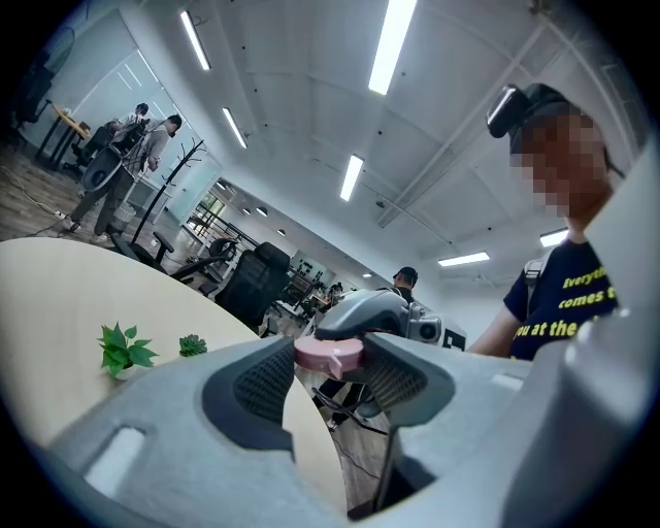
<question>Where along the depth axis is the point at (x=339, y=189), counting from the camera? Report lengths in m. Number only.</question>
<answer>4.24</answer>
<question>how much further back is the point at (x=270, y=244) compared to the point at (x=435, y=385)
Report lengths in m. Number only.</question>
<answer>1.34</answer>
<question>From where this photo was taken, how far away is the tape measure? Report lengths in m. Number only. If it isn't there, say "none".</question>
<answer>0.08</answer>
